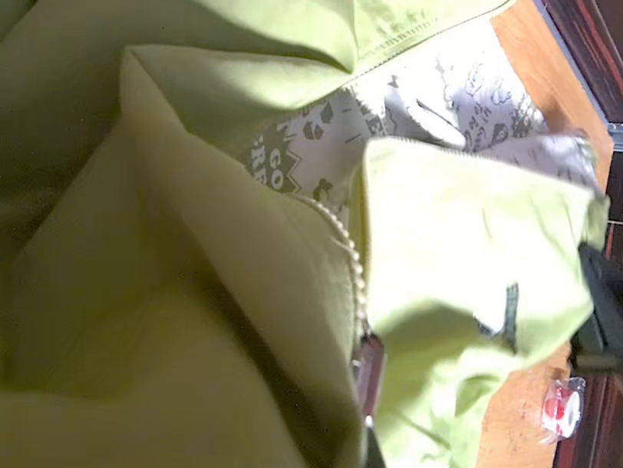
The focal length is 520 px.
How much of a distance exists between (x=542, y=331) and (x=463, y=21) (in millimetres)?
221

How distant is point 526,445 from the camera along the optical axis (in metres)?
0.666

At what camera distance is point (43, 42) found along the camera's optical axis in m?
0.170

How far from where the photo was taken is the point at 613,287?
43.8 centimetres

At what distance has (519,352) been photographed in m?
0.378

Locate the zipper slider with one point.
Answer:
(367, 373)

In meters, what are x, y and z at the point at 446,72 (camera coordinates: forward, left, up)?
(0.370, -0.101, 0.113)

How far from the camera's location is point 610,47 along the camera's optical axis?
0.612m

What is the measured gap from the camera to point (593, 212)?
1.428ft

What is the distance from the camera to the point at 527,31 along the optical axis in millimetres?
520

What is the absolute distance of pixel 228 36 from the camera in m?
0.198

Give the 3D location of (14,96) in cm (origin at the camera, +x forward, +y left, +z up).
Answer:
(17.3, 9.9, 4.4)
